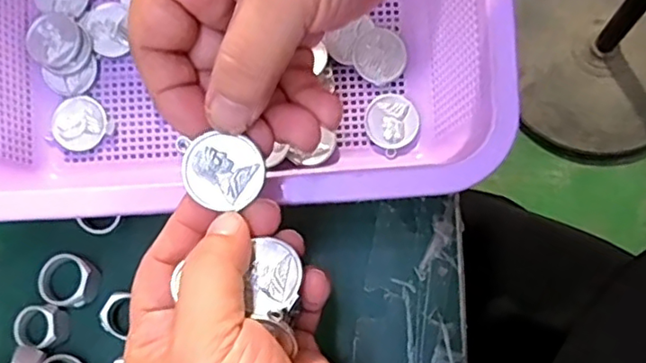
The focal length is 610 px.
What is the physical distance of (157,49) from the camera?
21.8 centimetres

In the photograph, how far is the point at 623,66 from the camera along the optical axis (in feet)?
3.55

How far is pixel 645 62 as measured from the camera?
3.582 feet

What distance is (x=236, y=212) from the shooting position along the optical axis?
0.750ft

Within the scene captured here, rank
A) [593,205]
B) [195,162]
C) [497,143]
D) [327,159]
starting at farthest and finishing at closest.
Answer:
[593,205] → [327,159] → [497,143] → [195,162]

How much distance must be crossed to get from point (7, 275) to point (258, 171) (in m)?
0.18

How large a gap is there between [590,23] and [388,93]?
918 millimetres

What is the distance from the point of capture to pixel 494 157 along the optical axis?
0.26 meters

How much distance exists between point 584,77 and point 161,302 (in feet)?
3.37

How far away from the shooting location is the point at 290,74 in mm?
245

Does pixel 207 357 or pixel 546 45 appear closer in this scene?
pixel 207 357

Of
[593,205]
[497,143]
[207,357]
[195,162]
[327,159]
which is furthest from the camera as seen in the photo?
[593,205]

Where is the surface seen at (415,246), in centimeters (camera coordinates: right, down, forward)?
(5.0, 3.5, 32.3)

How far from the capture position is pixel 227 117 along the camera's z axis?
0.710 ft

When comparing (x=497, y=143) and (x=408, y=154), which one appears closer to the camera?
(x=497, y=143)

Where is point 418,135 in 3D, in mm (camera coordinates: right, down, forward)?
(52, -24, 333)

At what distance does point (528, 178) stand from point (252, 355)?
0.97 metres

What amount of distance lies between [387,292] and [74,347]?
0.17 meters

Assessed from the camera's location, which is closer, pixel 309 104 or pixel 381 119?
pixel 309 104

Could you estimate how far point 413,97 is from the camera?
0.34 metres

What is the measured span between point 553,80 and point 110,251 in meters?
0.93

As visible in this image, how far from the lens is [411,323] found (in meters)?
0.31

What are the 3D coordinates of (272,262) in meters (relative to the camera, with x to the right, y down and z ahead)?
(-0.019, 0.030, 0.225)
